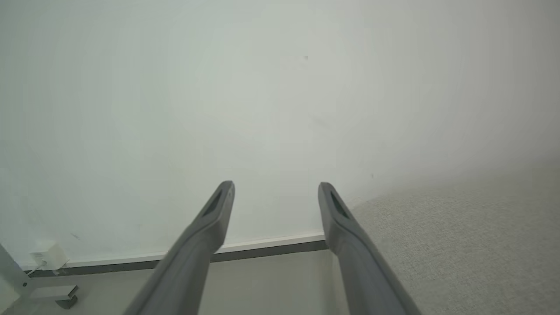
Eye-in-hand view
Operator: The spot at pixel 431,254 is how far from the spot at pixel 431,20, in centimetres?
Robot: 49.9
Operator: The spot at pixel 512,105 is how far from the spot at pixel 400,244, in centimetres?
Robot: 56.7
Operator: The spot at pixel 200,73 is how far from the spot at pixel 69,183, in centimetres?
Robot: 55.3
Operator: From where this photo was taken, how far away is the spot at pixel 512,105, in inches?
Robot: 20.2
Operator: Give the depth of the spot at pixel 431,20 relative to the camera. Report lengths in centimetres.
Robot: 44.7
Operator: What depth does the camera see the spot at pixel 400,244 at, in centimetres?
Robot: 27.5
